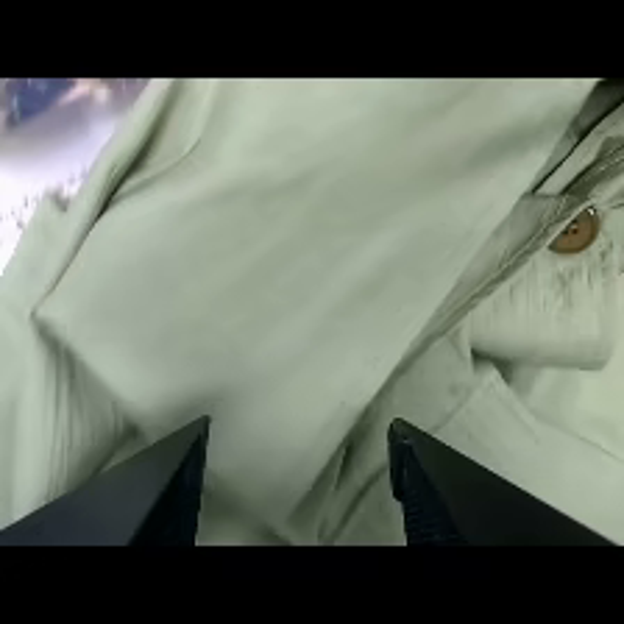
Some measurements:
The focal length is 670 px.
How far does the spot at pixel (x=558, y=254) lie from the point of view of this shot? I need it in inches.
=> The depth is 9.3 inches.
